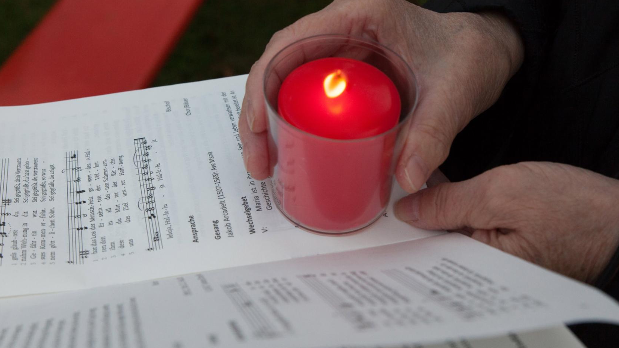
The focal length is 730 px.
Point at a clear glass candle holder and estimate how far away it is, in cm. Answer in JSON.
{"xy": [334, 162], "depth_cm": 29.5}
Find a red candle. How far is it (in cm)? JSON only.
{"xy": [335, 144], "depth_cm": 28.6}
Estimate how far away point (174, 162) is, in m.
0.354
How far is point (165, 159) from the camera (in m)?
0.355
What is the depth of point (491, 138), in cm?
41.5
